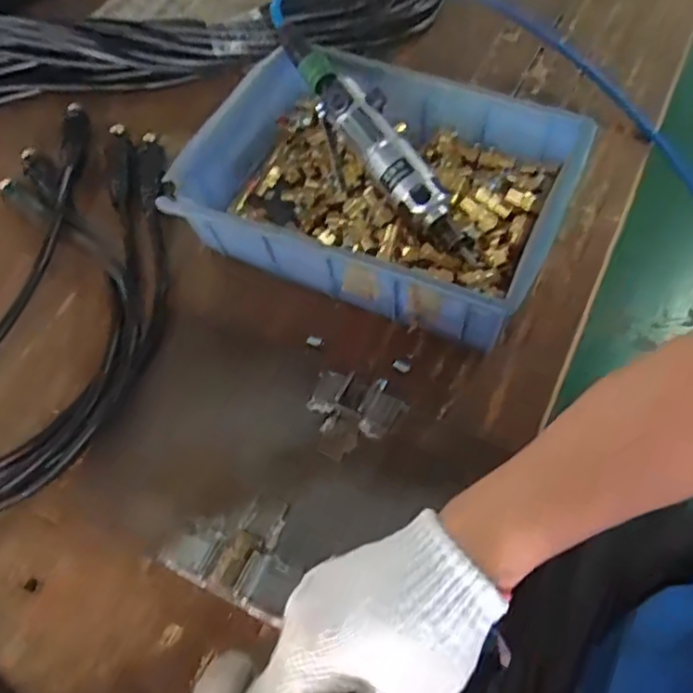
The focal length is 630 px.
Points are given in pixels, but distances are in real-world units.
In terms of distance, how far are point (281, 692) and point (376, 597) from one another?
0.190 ft

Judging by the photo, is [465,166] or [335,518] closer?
[335,518]

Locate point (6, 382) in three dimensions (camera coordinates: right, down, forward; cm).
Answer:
(-27.8, 2.9, 51.2)

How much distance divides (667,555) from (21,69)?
0.773 m

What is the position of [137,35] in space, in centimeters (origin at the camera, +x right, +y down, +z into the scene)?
(-22.1, -32.8, 66.0)

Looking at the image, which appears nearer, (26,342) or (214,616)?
(214,616)

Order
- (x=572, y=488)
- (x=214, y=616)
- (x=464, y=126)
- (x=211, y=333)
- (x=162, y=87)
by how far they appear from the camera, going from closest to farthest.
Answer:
(x=572, y=488) → (x=214, y=616) → (x=211, y=333) → (x=464, y=126) → (x=162, y=87)

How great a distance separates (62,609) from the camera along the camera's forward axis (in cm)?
41.8

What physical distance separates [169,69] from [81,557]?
0.500 meters

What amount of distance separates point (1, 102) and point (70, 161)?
13.4 cm

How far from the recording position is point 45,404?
0.509 metres

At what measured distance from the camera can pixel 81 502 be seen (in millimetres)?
452

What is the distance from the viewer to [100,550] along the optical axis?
1.423 feet

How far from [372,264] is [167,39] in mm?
401

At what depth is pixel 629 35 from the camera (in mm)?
764

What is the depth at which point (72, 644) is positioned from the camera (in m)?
0.404

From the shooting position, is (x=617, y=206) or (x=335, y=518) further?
(x=617, y=206)

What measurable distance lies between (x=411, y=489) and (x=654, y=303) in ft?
3.826

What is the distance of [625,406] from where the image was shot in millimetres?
382

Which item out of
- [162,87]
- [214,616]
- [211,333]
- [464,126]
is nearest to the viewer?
[214,616]

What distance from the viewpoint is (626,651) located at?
450 millimetres

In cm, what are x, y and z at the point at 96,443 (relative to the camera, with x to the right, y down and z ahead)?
(-18.7, 7.3, 46.9)

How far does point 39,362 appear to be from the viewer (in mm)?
522
